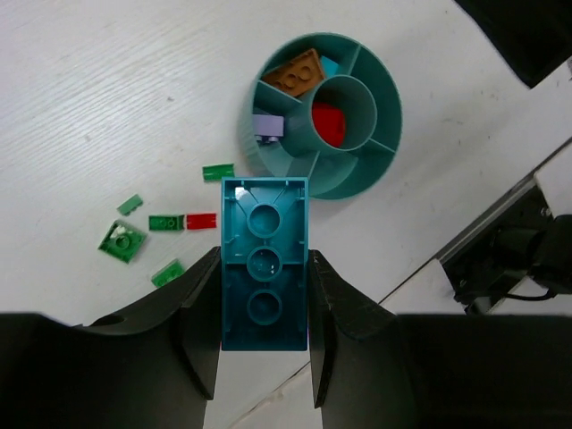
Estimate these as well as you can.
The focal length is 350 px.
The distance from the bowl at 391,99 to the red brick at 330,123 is 6.8 centimetres.
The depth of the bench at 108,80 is 34.5 centimetres.
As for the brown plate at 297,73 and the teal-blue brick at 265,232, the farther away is the brown plate.
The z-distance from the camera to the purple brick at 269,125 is 33.3 centimetres.
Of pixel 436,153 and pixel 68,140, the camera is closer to pixel 68,140.
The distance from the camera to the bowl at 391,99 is 33.8 centimetres.
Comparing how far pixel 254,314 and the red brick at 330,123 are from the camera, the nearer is pixel 254,314.
